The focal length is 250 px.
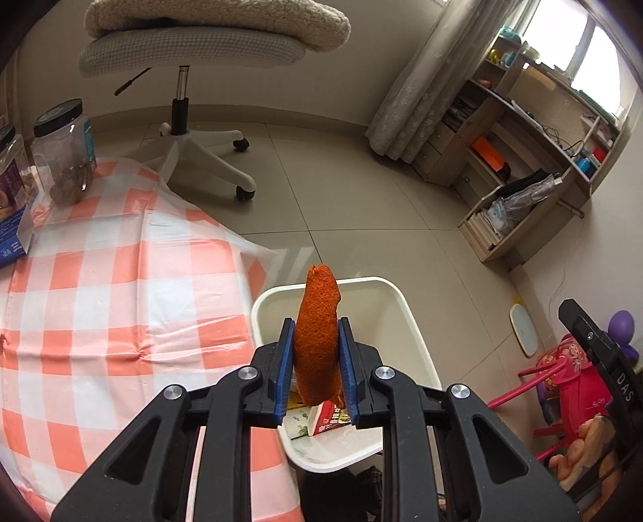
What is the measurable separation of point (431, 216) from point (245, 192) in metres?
0.877

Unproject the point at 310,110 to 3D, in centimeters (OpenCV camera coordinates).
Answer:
(-3.4, -83.5, 113.8)

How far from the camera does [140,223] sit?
0.906 ft

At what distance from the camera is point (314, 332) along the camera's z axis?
10.4 centimetres

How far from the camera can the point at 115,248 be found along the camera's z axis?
0.806 feet

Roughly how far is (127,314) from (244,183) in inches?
21.65

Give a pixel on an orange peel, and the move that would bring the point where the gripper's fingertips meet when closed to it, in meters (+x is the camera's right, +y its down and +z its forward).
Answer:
(317, 333), offset (0.001, -0.006, -0.027)

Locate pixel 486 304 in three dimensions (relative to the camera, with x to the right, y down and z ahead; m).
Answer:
(0.737, 0.168, 0.882)

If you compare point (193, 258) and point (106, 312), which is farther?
point (193, 258)

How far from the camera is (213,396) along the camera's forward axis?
2.49 inches

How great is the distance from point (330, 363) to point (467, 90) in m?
1.635

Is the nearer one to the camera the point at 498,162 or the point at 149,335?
the point at 149,335

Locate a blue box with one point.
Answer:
(12, 237)

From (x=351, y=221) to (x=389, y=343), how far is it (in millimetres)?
564

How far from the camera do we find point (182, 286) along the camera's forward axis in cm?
25.8

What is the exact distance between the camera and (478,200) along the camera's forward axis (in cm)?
136.2

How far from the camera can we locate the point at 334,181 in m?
0.974

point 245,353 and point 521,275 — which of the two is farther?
point 521,275

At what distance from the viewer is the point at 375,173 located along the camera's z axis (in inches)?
45.41
